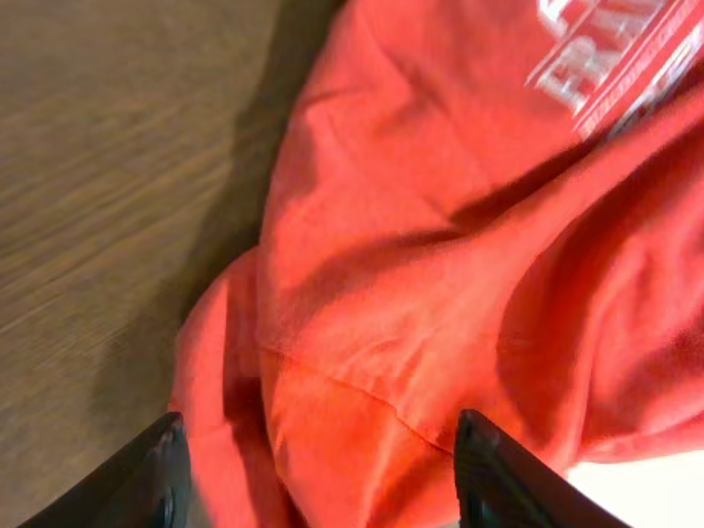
Question: How far is the spot at pixel (87, 74) from where the picture was taken?
Answer: Roughly 19cm.

Question: Is the spot at pixel (144, 379) less than 38cm away from where the picture was taken? Answer yes or no.
Answer: yes

Question: Depth of the spot at pixel (379, 302) from the viewer?
Answer: About 18cm from the camera.

Question: Seen from the camera, which is farther off, the spot at pixel (588, 244) or the spot at pixel (16, 438)?
Answer: I think the spot at pixel (588, 244).

Question: What's the depth of the spot at pixel (182, 217) in this frame?
Answer: Roughly 20cm.

Question: If I'm looking through this camera, how far away is the spot at pixel (310, 22)?
Answer: Estimated at 22cm.

